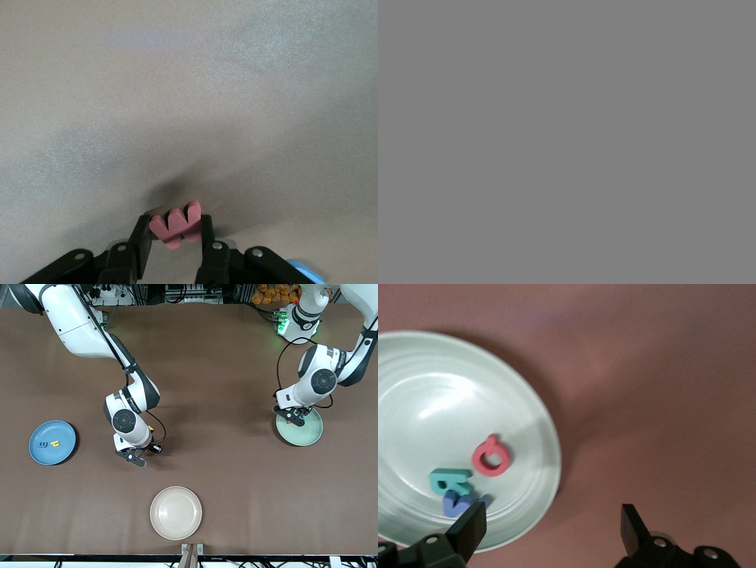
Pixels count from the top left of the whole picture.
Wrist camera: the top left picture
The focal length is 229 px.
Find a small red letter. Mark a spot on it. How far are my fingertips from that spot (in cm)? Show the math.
Where the fingertips would meet: pixel (175, 226), depth ≈ 16.4 cm
Small red letter: pixel (176, 228), depth ≈ 14.9 cm
Forward = object depth − fingertip depth = 14.9 − 16.4 = -1.5 cm
Right of the fingertips ≈ 0.2 cm
Down from the fingertips ≈ -0.4 cm
Distance = √(forward² + right² + down²) = √((-1.5)² + 0.2² + (-0.4)²) = 1.6 cm
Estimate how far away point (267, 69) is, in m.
0.139
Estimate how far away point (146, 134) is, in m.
0.149
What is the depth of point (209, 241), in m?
0.121
